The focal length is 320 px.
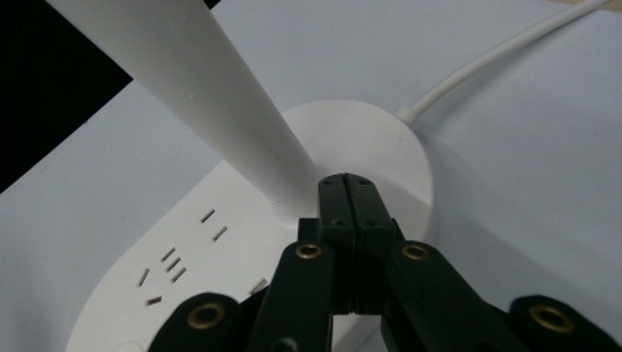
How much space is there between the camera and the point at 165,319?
4.97 inches

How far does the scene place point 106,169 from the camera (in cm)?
25.1

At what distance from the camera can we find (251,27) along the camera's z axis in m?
0.275

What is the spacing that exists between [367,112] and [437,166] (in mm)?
42

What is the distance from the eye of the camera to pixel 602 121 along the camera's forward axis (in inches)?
5.13

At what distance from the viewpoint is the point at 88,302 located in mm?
146

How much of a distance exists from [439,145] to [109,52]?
13.7cm

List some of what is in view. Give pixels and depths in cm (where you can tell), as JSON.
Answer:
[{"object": "post", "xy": [220, 110], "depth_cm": 7.6}, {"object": "white cable", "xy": [506, 50]}]

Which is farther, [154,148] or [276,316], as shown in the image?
[154,148]

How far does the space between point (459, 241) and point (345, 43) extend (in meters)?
0.152

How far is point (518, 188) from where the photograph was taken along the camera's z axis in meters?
0.130

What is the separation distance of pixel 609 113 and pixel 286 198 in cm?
13.7

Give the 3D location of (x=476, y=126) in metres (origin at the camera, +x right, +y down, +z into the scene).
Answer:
(0.079, -0.023, 0.151)

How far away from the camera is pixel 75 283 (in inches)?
7.88

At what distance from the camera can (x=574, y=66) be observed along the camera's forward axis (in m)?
0.147

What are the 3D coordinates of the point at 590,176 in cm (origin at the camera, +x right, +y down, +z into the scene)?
(10.8, 0.0, 12.2)

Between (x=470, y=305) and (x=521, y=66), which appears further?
(x=521, y=66)

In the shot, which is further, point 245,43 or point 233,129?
point 245,43
